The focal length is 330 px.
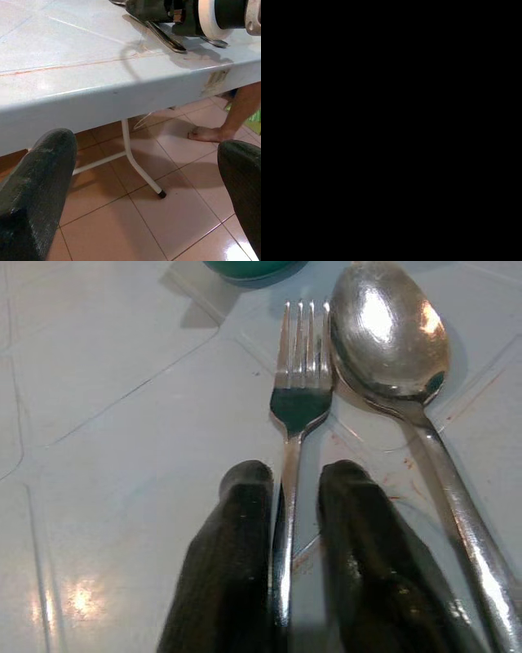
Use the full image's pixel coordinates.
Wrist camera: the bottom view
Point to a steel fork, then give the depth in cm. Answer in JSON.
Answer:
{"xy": [301, 383], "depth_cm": 12.9}

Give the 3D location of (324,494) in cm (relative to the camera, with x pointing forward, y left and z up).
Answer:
(9.1, -1.7, -1.2)

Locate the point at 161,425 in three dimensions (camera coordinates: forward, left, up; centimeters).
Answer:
(13.0, 4.0, 1.1)

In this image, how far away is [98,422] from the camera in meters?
0.137

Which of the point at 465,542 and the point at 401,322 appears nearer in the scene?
the point at 465,542

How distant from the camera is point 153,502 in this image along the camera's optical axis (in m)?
0.112

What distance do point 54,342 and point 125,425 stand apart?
0.293ft

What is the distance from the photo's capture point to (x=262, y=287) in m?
0.174

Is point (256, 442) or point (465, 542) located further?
point (256, 442)

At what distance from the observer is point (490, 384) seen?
0.363 feet

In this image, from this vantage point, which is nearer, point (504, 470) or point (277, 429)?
point (504, 470)

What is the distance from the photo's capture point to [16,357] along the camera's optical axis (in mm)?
178

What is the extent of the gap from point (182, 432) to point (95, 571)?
5.5cm

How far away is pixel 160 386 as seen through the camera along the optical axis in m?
0.142

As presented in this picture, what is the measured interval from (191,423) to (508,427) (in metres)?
0.105

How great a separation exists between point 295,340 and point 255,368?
2.3 cm

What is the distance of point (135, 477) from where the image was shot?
4.70 inches

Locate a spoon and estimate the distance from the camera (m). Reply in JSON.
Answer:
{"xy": [388, 334], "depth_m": 0.114}

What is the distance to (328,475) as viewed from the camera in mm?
95
